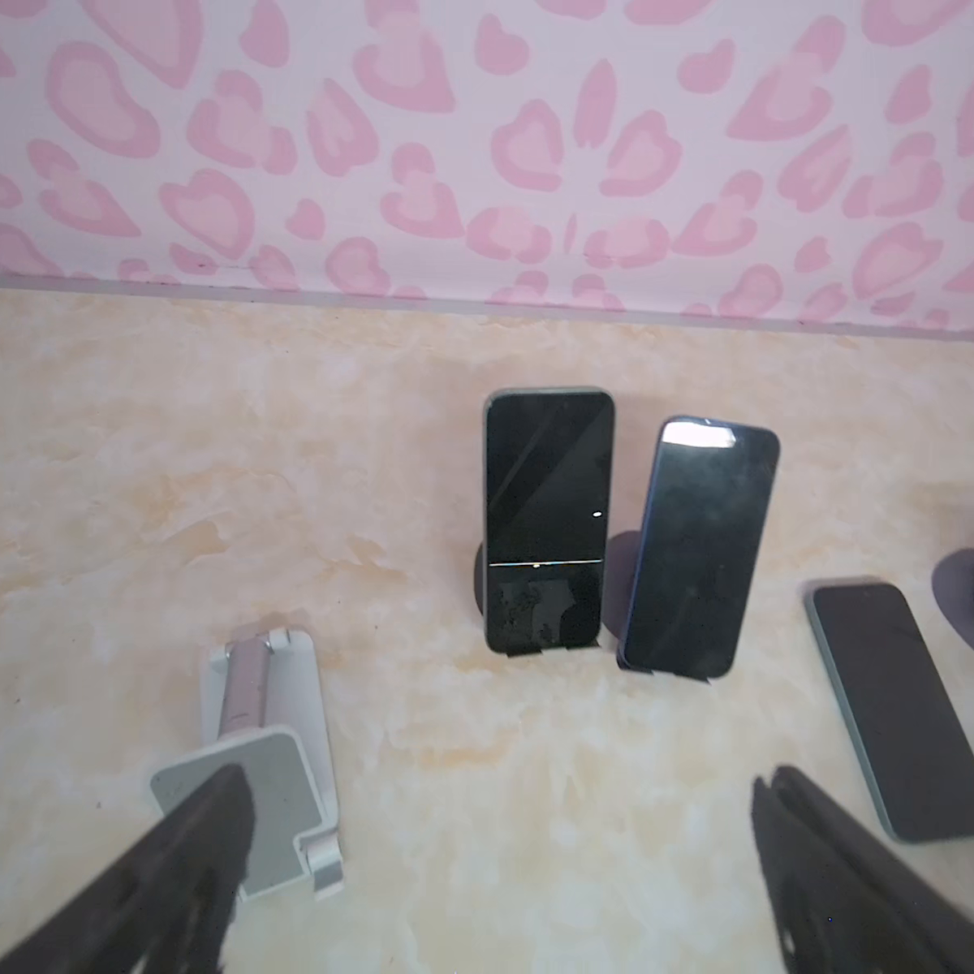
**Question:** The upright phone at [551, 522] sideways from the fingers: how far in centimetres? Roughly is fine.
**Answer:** right: 3 cm

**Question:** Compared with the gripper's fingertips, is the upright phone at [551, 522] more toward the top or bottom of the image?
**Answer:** top

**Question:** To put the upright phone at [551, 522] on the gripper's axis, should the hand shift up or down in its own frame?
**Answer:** down

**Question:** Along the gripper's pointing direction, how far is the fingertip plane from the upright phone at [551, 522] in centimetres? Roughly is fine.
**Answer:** 20 cm

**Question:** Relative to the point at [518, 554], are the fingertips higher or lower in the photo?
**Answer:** lower

